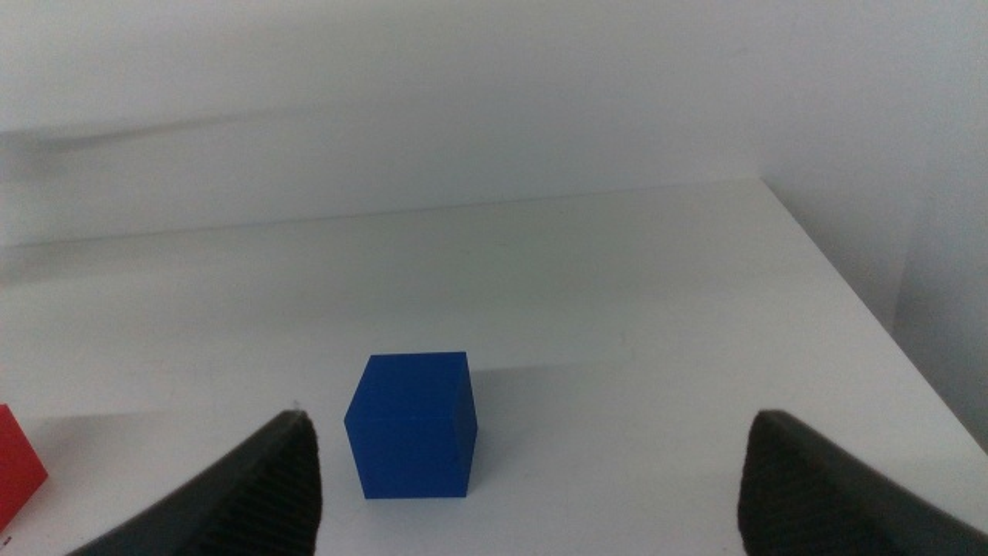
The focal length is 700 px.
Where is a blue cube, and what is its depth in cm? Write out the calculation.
Location: (409, 422)
Edges: (409, 355), (412, 497)
Size in pixels = sqrt((412 - 409)^2 + (497 - 355)^2) = 142 px
Real size: about 6.7 cm
Distance from the camera = focal length * real size / size in pixels = 700 * 6.7 / 142 = 33.0 cm
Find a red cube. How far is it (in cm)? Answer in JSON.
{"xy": [22, 471], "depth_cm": 35.7}
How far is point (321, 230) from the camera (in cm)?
63.3
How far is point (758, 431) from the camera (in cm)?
11.0
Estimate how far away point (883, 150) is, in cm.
61.1
